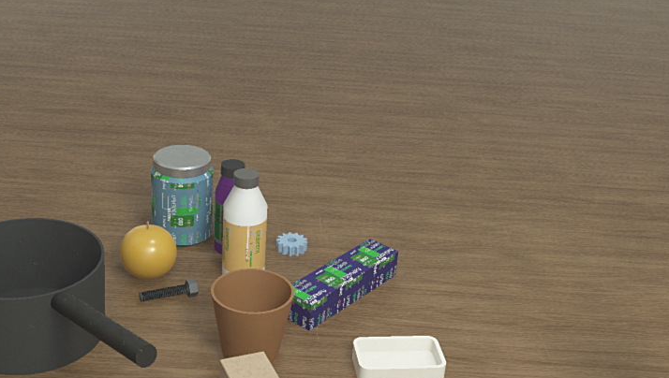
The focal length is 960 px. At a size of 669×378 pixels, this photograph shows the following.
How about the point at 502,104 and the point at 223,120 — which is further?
the point at 502,104

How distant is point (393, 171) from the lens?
149.3 centimetres

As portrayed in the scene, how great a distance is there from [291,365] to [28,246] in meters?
0.338

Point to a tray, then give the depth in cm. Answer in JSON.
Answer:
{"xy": [398, 360], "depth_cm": 105.0}

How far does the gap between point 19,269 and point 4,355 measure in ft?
0.524

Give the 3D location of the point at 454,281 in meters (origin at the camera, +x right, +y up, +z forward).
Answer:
(0.152, -0.117, 1.214)

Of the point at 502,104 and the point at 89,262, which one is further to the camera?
the point at 502,104

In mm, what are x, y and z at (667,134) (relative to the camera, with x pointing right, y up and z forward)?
(592, 97, 1715)

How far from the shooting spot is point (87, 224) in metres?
1.276

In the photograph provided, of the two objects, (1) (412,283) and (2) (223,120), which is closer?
(1) (412,283)

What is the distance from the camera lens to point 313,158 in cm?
151.5

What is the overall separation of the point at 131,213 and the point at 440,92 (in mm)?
740

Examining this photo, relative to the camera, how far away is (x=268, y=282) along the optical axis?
1.054 metres

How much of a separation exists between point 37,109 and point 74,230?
602 mm

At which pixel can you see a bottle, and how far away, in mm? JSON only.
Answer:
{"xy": [245, 224], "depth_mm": 1130}

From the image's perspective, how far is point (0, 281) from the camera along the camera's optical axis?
1.100 m

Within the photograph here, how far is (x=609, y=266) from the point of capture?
1.277 m

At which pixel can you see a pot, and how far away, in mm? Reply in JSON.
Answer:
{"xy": [36, 319], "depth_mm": 957}

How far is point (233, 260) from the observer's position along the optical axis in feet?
3.789

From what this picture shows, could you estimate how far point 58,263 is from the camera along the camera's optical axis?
1109mm

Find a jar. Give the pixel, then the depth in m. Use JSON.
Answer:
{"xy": [183, 194], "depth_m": 1.199}
